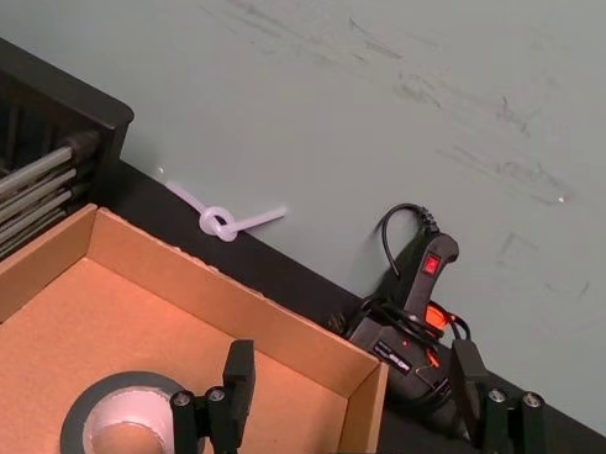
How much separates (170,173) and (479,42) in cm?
25.1

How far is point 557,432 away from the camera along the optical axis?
0.36 metres

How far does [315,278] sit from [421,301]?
102 mm

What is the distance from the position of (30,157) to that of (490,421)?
0.30m

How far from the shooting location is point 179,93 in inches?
14.24

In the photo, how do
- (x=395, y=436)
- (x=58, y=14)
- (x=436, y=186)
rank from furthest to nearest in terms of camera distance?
(x=58, y=14)
(x=436, y=186)
(x=395, y=436)

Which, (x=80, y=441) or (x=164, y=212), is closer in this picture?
(x=80, y=441)

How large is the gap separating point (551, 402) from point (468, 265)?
140 mm

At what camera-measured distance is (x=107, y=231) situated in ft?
0.98

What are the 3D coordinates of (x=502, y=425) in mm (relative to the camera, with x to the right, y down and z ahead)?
(61, 61, 146)

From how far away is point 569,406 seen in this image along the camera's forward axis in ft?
1.22

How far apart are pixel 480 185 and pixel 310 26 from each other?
15.2 cm

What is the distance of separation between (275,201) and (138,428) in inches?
7.31

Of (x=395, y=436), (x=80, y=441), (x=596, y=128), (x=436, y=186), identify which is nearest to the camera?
(x=80, y=441)

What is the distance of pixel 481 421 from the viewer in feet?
0.49

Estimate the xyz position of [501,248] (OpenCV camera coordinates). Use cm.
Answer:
(13.8, 1.5, 32.9)

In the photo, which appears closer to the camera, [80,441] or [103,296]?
[80,441]

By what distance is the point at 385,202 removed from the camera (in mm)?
344

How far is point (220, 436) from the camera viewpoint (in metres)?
0.15

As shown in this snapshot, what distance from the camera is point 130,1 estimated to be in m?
0.34

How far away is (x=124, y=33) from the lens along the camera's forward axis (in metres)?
0.35

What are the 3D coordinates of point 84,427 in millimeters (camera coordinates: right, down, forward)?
(-90, 83, 209)

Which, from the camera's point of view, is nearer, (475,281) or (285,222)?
(475,281)
